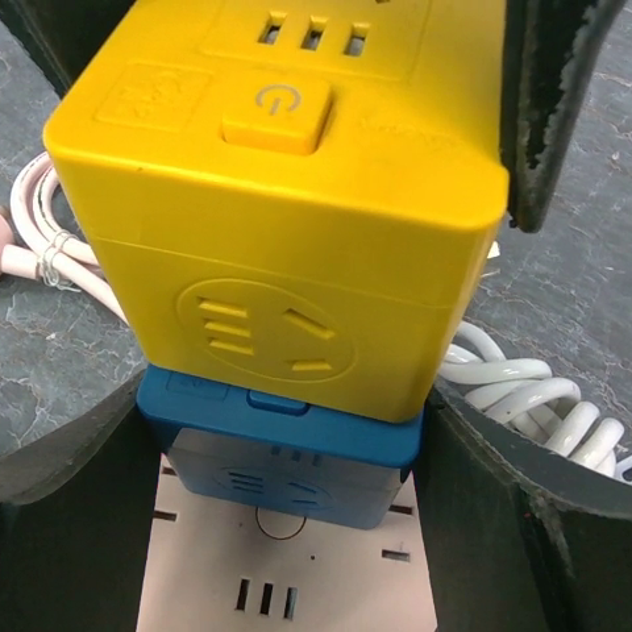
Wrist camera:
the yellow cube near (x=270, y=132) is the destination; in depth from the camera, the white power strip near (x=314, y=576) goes closer
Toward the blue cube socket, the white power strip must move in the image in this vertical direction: up.
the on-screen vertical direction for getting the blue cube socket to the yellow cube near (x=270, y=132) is up
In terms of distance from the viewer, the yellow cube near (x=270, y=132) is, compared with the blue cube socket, closer.
